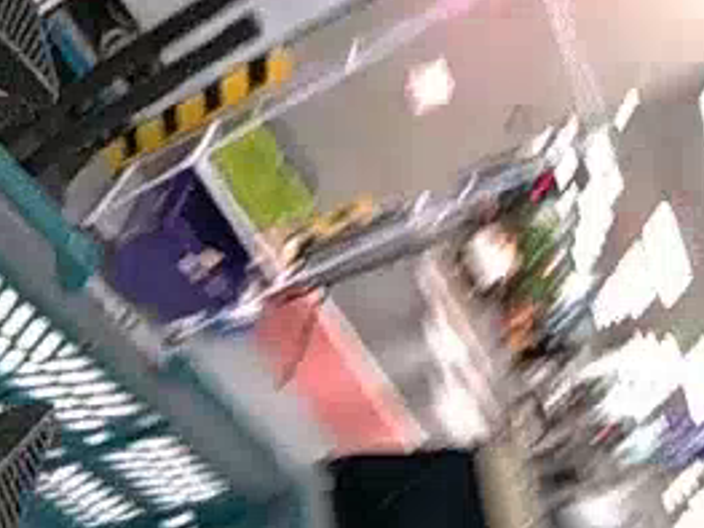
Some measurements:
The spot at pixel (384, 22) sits 1.86 m from the camera.
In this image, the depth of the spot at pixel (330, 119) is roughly 2.04 m.
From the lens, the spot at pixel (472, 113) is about 2.02 m away.
